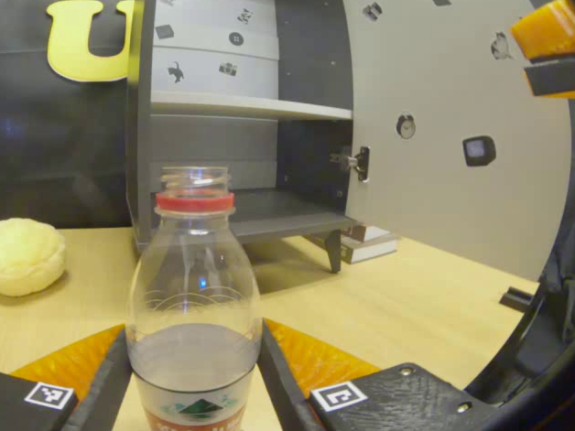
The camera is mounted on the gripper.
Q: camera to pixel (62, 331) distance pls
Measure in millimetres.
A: 302 millimetres from the camera.
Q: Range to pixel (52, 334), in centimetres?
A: Somewhere near 28.8 centimetres.
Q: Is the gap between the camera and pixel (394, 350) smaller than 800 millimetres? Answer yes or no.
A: Yes.
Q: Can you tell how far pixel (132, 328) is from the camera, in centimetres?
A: The depth is 10.5 centimetres.
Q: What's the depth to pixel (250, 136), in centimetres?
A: Roughly 69.4 centimetres from the viewpoint.
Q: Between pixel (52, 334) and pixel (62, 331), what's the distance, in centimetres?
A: Around 1.7 centimetres.
